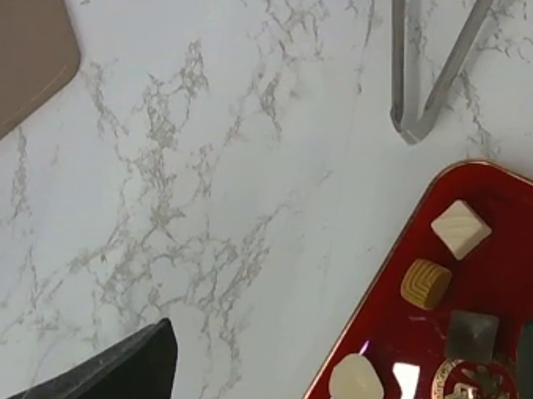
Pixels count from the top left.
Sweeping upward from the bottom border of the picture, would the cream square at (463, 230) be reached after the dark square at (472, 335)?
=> Yes
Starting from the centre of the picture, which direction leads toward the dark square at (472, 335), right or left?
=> Right
